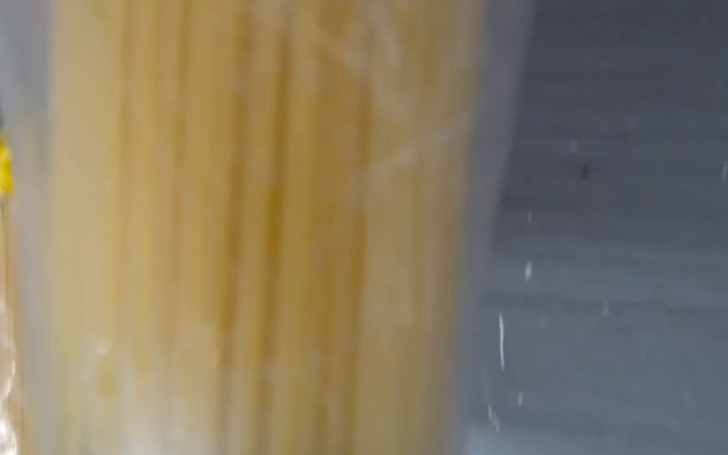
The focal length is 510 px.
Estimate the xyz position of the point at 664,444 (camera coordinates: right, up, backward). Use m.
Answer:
(0.096, -0.069, -0.197)

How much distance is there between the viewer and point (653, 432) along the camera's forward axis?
0.197m

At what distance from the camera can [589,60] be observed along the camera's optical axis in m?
0.193

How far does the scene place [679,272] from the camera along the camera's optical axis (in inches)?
7.65

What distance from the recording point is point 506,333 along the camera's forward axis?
0.648 feet

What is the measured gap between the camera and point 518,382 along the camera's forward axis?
0.650 feet

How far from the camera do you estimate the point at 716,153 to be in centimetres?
19.2

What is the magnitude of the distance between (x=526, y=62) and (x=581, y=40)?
17 mm

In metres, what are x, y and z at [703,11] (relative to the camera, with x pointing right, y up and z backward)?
(0.099, 0.061, -0.191)

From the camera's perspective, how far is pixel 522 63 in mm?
193

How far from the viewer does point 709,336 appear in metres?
0.195

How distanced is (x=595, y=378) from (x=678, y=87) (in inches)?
3.61

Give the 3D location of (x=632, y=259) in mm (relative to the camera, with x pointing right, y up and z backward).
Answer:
(84, -11, -195)

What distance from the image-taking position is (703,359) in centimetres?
19.5
